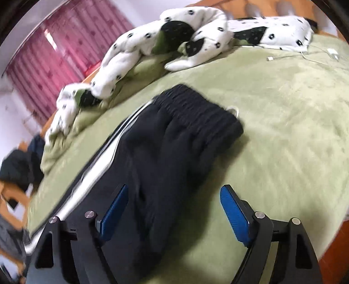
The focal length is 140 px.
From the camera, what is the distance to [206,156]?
0.133 metres

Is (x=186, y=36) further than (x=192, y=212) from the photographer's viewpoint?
Yes

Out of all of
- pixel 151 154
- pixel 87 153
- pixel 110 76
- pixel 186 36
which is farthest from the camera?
pixel 110 76

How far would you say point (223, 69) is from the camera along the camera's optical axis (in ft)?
1.101

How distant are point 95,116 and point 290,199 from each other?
2.686 ft

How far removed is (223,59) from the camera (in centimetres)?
40.5

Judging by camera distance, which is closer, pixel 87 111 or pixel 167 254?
pixel 167 254

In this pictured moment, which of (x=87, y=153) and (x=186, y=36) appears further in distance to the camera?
(x=186, y=36)

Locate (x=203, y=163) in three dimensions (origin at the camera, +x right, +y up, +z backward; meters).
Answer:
(0.028, -0.021, -0.131)

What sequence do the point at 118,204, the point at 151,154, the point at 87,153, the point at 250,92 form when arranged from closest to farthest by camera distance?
the point at 118,204, the point at 151,154, the point at 250,92, the point at 87,153

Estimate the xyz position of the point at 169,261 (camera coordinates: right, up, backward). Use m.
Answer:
(-0.005, -0.108, -0.093)

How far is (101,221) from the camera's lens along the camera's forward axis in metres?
0.062

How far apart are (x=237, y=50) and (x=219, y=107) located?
1.549 ft

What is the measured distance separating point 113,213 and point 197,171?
0.275 feet

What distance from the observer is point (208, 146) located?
0.442 feet

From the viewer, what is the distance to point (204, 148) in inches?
5.37

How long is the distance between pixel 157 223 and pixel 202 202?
4.7cm

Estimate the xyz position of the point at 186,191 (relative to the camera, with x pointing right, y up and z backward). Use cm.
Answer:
(1.1, -4.6, -12.5)

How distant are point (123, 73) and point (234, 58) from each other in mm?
451

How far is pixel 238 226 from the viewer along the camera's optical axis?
0.228 feet

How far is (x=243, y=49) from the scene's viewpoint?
421mm

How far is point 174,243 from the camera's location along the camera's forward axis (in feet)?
0.344

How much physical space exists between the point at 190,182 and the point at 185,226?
0.145 feet
